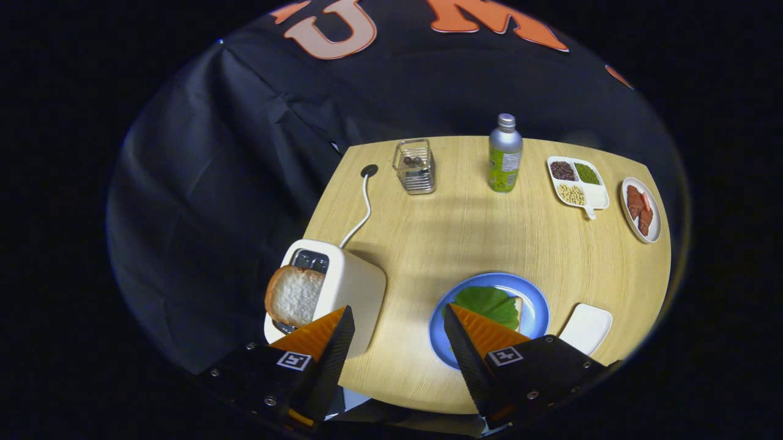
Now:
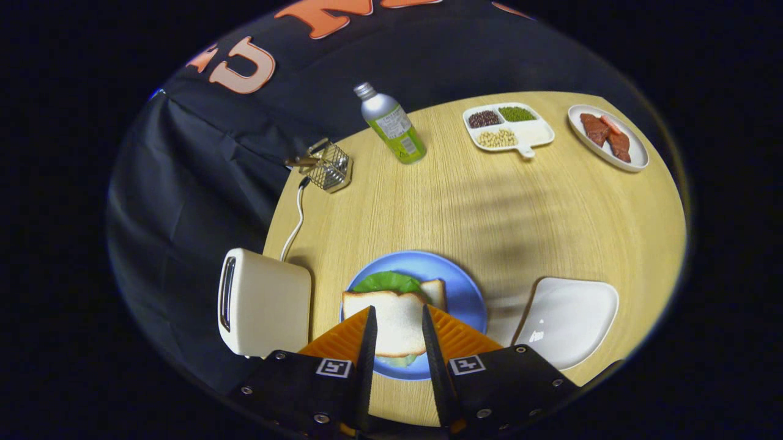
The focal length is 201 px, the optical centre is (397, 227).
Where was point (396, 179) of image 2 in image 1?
[487, 204]
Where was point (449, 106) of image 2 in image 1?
[531, 143]
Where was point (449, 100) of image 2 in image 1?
[531, 136]
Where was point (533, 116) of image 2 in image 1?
[598, 180]
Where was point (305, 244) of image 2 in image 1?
[374, 240]
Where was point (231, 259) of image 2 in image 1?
[316, 254]
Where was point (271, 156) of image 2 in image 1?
[320, 129]
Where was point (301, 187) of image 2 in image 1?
[365, 175]
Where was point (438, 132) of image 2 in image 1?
[523, 170]
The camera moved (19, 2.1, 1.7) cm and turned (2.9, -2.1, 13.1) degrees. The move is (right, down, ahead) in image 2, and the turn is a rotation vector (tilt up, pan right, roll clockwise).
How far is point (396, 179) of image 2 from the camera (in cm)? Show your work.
Same point in image 1: (487, 204)
Lens distortion: too large to triangulate
Estimated depth ~ 37.7 cm
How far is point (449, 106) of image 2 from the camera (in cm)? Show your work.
Same point in image 1: (531, 143)
Lens distortion: too large to triangulate
Estimated depth ~ 41.7 cm
